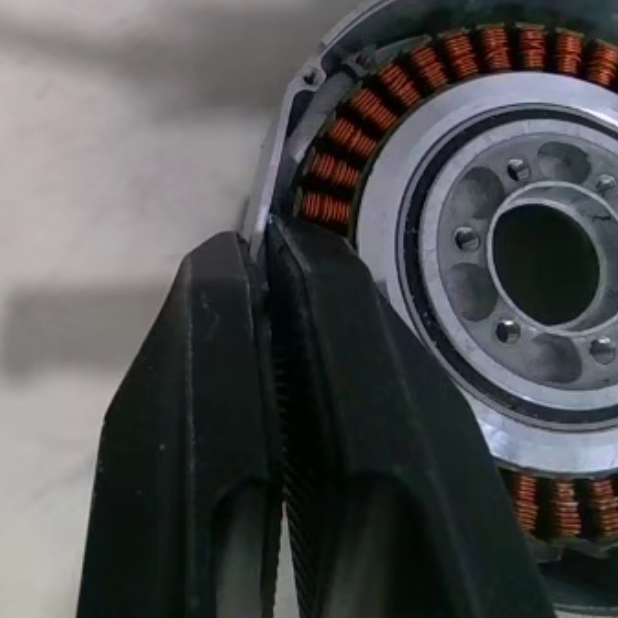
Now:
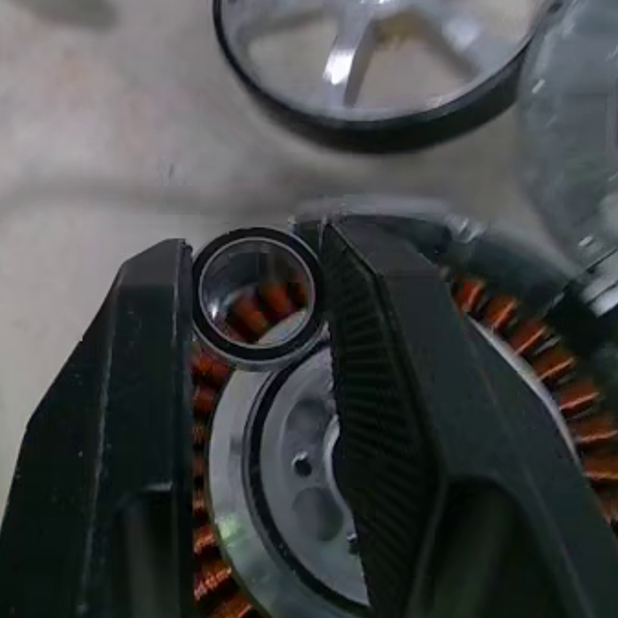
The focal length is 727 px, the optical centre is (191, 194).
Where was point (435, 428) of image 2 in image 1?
on the gripper
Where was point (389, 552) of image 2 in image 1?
on the gripper
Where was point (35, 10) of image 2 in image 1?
out of view
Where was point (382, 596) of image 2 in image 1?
on the gripper
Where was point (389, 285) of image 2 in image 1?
on the gripper
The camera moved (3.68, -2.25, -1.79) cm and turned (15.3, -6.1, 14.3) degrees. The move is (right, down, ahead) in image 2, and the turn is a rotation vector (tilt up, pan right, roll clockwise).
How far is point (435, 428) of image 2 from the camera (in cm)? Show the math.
Match in image 1: it moves with the camera, so can't triangulate
Depth ~ 5.9 cm
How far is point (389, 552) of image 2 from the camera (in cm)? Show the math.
Match in image 1: it moves with the camera, so can't triangulate
Depth ~ 6.6 cm
